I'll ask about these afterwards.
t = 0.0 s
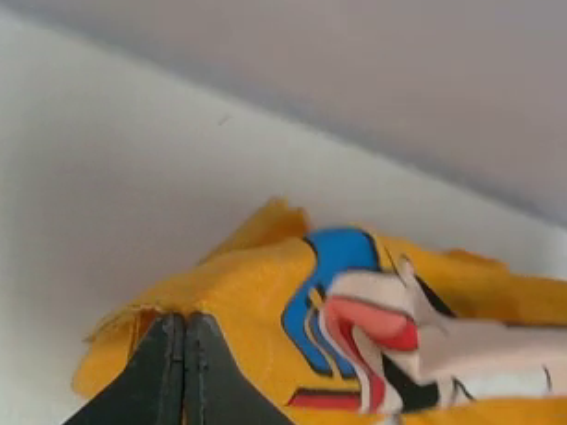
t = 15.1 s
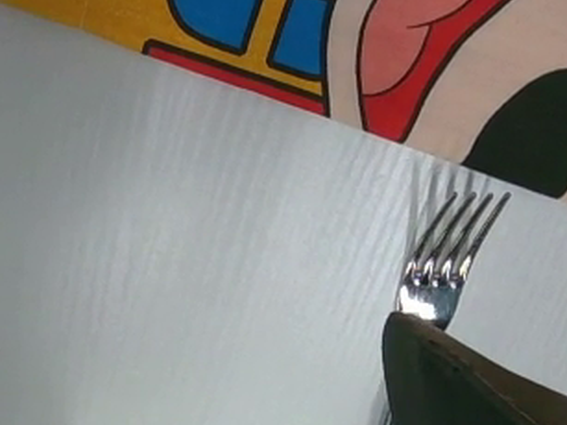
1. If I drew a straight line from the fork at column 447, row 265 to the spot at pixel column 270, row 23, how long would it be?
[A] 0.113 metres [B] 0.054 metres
[A] 0.113 metres
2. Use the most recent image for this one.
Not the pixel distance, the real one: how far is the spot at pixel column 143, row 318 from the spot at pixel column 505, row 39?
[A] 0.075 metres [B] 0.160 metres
[B] 0.160 metres
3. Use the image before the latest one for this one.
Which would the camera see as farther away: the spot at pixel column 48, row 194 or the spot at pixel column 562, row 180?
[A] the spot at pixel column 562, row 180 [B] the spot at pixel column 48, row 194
[A] the spot at pixel column 562, row 180
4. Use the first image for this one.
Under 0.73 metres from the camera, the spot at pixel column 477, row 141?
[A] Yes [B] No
[A] Yes
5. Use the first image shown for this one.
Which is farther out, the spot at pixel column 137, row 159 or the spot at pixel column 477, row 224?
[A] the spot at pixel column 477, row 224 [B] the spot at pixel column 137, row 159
[A] the spot at pixel column 477, row 224
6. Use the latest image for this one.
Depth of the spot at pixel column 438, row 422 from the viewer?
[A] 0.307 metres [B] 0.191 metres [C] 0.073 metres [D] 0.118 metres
[D] 0.118 metres
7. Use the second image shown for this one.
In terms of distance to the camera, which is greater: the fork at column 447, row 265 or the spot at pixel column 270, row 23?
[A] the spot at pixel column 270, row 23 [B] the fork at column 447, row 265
[B] the fork at column 447, row 265
